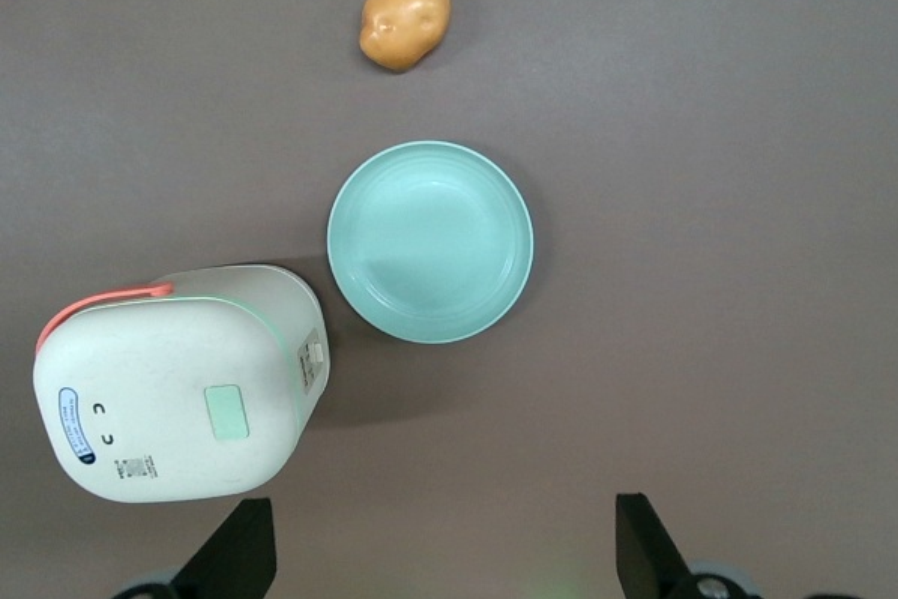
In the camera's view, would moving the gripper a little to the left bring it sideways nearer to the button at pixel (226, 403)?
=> Yes
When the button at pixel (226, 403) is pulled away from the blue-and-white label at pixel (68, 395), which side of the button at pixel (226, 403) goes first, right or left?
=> Right
